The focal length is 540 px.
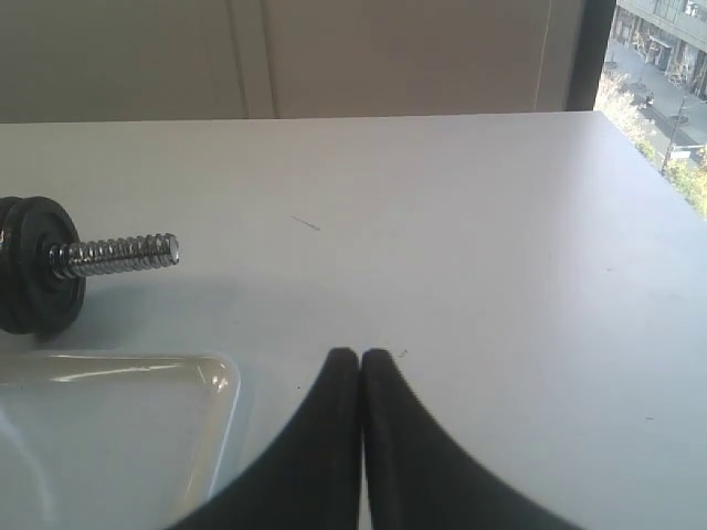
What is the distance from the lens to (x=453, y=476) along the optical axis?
7.3 centimetres

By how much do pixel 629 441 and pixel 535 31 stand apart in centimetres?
73.1

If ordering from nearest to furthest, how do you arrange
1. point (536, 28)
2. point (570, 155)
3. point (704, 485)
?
point (704, 485) → point (570, 155) → point (536, 28)

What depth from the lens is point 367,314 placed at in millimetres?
376

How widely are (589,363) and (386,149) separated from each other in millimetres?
346

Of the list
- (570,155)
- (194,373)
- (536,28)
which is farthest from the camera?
(536,28)

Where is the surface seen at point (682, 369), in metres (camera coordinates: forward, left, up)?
(0.329, -0.197, -0.077)

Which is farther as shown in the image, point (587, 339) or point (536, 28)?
point (536, 28)

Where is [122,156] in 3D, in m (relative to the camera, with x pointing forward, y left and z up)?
(0.606, 0.254, 0.094)

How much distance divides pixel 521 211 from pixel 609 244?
0.08m

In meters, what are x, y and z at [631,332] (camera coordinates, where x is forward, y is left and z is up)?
(0.356, -0.181, -0.060)

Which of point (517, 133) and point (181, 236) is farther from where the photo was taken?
point (517, 133)

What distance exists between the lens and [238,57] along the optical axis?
0.88 m

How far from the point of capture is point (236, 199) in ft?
1.71

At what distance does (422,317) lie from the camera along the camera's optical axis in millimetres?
371

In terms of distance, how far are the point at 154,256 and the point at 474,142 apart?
398mm

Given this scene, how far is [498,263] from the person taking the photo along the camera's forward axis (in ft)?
1.39

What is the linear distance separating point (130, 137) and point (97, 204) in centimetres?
16.5

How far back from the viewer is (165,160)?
593 millimetres

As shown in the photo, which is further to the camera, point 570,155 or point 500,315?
point 570,155

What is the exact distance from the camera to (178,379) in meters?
0.33

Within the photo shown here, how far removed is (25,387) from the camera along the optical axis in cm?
32.5

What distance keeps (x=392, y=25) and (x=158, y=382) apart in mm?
698
